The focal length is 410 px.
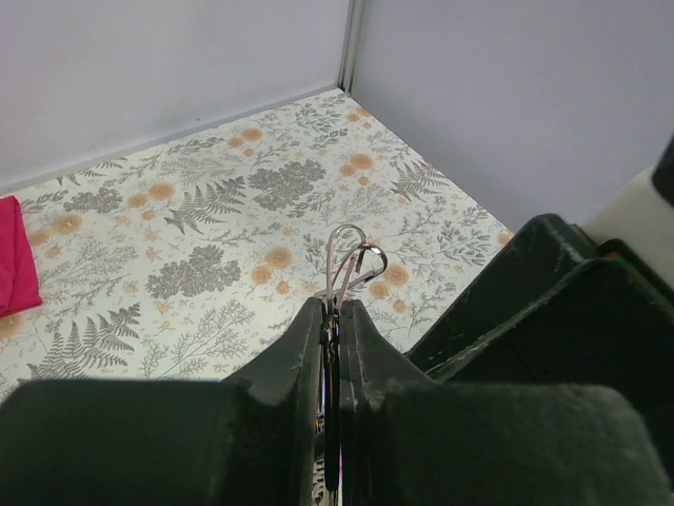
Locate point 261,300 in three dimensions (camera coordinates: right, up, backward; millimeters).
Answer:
(-110, -60, -580)

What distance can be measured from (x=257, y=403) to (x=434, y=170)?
2.653ft

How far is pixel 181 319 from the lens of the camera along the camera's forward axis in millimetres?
548

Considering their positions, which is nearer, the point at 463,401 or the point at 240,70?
the point at 463,401

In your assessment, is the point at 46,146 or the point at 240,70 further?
the point at 240,70

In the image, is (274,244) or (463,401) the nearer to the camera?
(463,401)

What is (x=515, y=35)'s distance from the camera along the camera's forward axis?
2.057 feet

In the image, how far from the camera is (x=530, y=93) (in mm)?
648

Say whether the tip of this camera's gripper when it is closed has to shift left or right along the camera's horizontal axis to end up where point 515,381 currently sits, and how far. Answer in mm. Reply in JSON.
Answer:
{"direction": "right", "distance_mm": 69}

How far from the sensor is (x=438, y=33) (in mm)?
727

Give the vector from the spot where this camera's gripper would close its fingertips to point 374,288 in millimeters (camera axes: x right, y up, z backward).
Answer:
(56, -26, -468)

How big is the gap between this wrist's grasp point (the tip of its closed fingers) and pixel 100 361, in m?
0.470

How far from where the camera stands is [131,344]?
1.704ft

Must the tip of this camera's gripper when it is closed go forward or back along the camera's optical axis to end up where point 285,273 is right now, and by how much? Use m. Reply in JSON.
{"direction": "forward", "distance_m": 0.464}

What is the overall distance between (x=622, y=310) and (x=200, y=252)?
0.576 meters

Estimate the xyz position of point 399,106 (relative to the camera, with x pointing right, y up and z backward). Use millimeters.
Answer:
(129, 326, -880)

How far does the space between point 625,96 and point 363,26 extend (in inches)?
20.81

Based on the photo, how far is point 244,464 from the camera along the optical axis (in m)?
0.036

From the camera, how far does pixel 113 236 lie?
0.613m

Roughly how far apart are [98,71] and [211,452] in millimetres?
765

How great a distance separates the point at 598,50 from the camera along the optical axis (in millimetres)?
552

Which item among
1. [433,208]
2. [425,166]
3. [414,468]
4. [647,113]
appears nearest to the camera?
[414,468]

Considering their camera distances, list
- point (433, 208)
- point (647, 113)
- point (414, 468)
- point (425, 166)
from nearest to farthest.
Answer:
point (414, 468)
point (647, 113)
point (433, 208)
point (425, 166)

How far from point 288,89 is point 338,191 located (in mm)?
315

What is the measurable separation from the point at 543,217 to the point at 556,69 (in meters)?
0.601

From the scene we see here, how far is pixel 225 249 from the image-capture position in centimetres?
62.6

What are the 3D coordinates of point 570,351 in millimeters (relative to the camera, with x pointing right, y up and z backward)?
(77, -31, -135)
